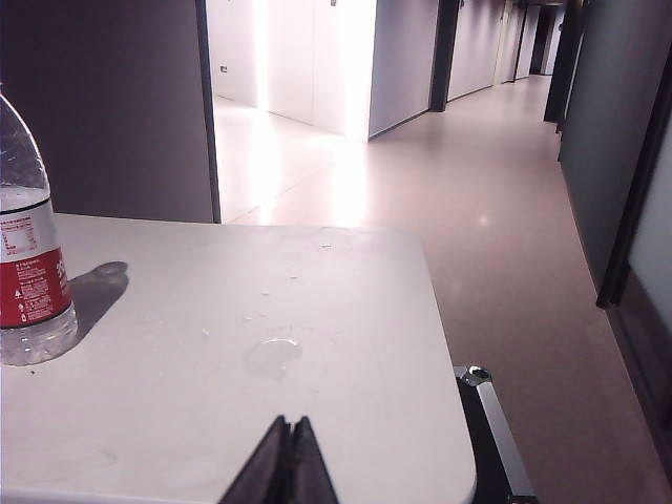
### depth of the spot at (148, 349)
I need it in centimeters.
around 40 centimeters

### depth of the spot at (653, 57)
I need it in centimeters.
around 176 centimeters

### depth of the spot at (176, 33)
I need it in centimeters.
around 200 centimeters

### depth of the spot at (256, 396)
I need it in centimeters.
around 35 centimeters

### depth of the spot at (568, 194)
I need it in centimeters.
around 338 centimeters

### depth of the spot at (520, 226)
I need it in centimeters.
around 284 centimeters

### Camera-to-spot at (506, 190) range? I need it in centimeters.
around 351 centimeters

